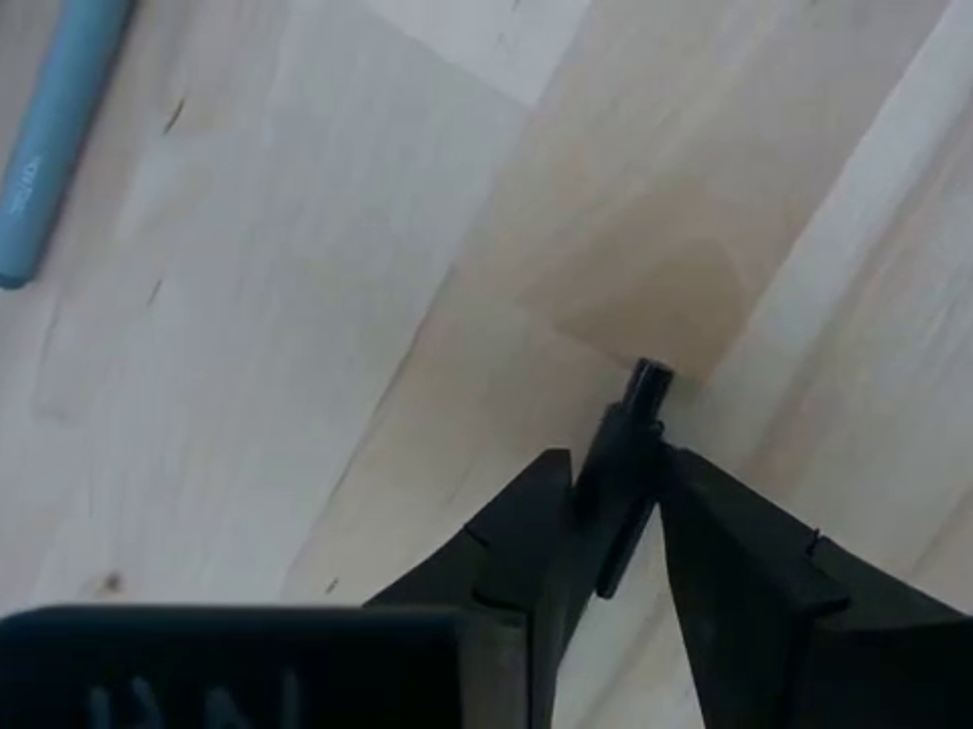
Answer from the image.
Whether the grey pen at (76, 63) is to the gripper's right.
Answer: No.
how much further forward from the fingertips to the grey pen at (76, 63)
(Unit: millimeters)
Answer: 20 mm in the pointing direction.
